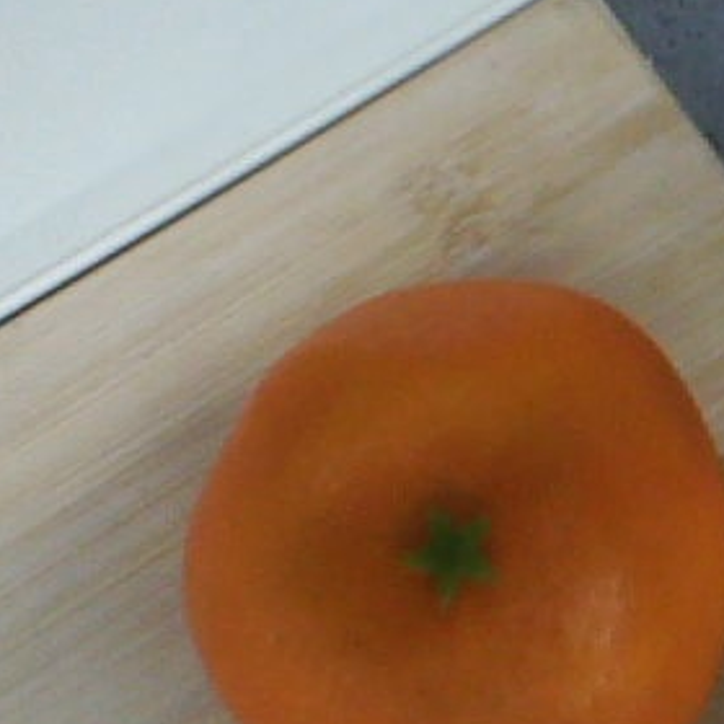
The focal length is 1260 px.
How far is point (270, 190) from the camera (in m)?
0.227
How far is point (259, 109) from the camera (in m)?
0.242
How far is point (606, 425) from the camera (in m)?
0.158
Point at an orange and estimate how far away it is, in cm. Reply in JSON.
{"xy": [464, 533], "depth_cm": 15.1}
